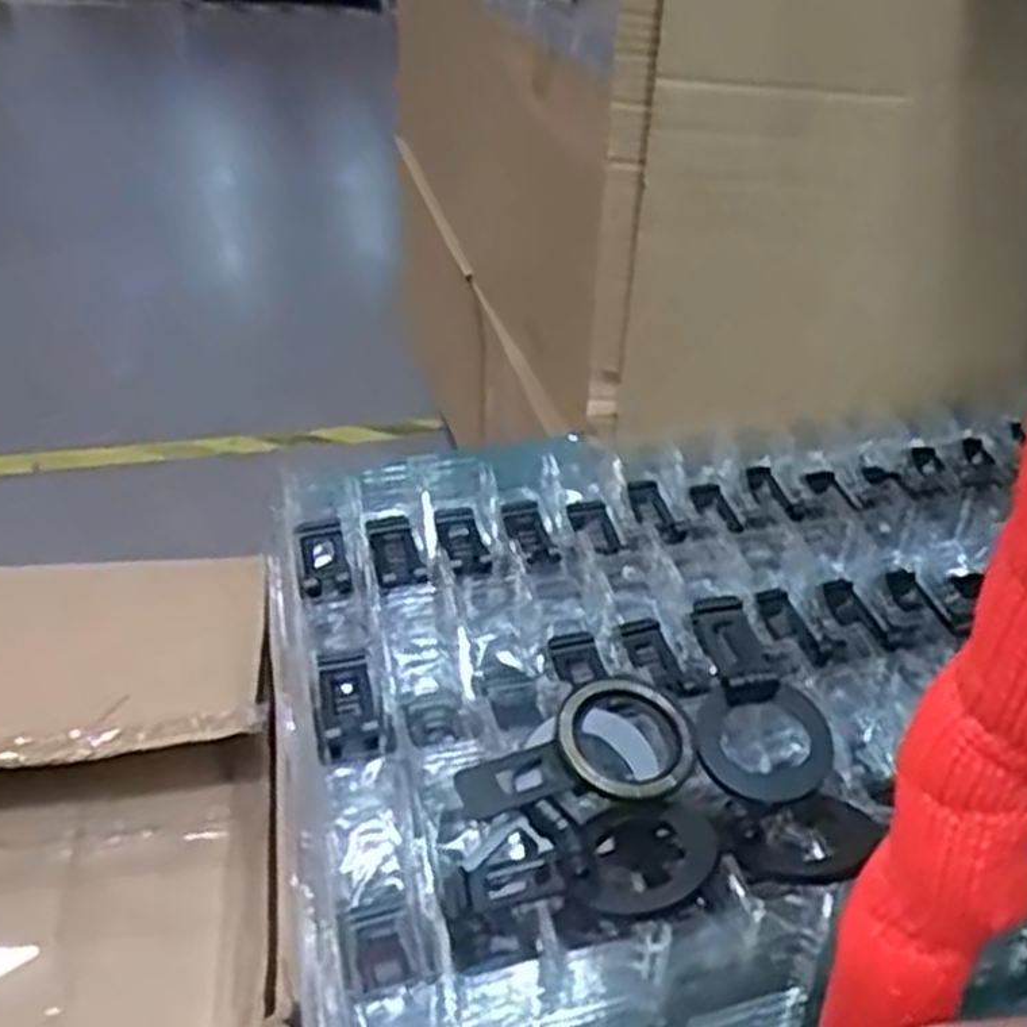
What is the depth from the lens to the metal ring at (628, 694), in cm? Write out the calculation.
Edge pixels: (555, 738), (693, 739)
Physical size parallel to the image plane ≈ 5.6 cm
Size in pixels = √((693 - 555)² + (739 - 738)²) = 138 px
Focal length ≈ 1050 px
Depth = focal length · physical size / size in pixels = 1050 · 5.6 / 138 = 42.6 cm
